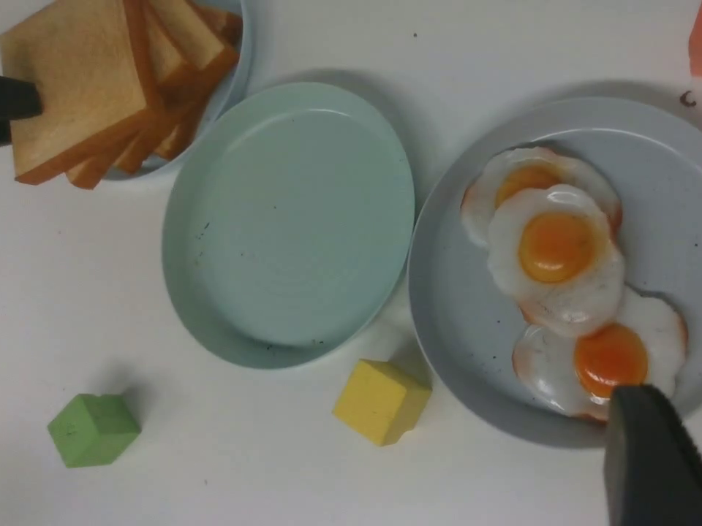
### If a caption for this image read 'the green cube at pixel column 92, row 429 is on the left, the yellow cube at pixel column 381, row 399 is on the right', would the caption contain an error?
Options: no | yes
no

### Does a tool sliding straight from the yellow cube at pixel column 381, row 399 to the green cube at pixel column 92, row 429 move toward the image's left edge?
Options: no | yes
yes

